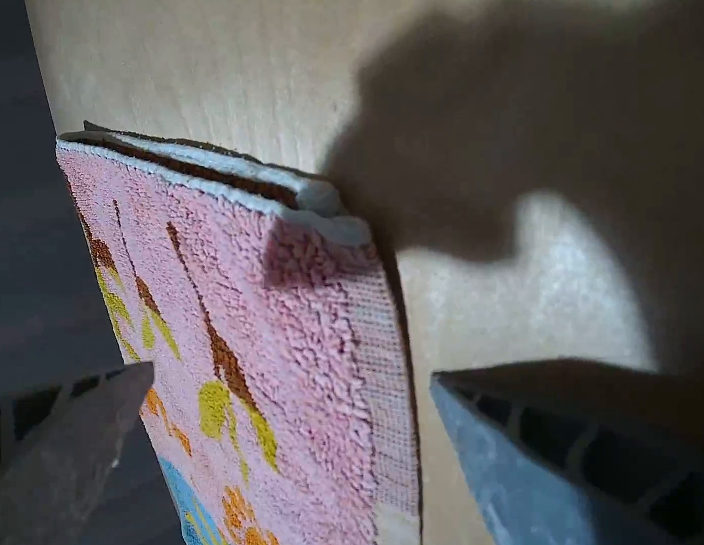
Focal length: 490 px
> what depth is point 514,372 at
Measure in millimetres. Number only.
100
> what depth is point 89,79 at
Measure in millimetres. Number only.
255
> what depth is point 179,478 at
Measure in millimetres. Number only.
381
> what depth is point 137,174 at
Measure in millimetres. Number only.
198
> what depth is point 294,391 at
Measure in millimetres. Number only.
161
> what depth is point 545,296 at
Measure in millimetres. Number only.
88
